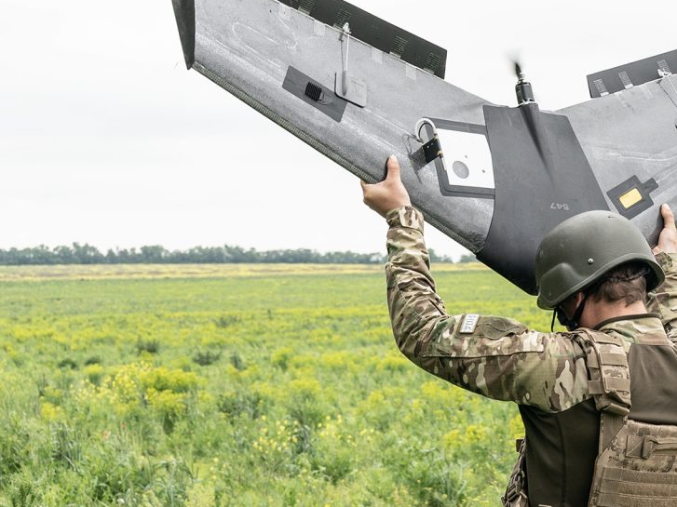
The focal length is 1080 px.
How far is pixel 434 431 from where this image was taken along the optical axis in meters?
11.6

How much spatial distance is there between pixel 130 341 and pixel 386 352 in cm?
747

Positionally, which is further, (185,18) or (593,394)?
(185,18)

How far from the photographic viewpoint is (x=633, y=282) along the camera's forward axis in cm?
310

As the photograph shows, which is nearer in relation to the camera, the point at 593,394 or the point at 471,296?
the point at 593,394

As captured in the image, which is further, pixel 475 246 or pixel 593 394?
pixel 475 246

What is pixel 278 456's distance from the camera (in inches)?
413

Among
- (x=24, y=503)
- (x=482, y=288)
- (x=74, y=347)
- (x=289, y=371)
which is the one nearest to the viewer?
(x=24, y=503)

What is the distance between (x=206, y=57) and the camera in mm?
3362

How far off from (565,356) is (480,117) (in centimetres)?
111

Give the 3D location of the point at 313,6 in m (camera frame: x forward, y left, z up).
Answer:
(3.56, 0.07, 0.78)

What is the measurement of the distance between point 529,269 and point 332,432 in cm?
782

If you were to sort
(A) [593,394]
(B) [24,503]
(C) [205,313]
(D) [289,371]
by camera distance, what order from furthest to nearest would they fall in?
(C) [205,313], (D) [289,371], (B) [24,503], (A) [593,394]

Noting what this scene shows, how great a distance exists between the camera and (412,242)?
126 inches

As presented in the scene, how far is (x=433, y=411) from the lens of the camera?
516 inches

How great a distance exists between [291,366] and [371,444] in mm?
9750

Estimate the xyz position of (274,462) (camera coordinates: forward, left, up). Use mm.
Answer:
(10378, 602, -2000)

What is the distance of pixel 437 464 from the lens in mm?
9336

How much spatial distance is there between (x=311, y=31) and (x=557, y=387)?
4.66 feet

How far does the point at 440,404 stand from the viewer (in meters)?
13.6

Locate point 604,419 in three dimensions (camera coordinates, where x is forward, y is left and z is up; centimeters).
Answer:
(287, -73, -45)

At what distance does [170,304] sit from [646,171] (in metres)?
50.9

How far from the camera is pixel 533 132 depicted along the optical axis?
3.76 meters
